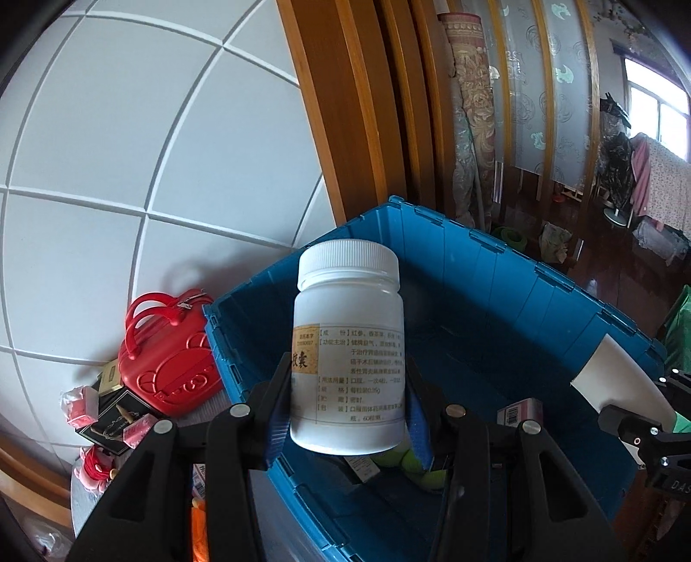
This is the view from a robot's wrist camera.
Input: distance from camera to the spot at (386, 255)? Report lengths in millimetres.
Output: about 103 mm
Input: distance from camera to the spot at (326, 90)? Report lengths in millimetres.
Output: about 468 mm
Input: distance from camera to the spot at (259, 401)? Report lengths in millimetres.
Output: about 82 mm
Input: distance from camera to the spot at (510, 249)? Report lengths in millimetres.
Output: about 328 mm
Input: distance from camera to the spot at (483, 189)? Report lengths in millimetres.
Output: about 977 mm
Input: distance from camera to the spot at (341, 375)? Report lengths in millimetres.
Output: about 85 mm
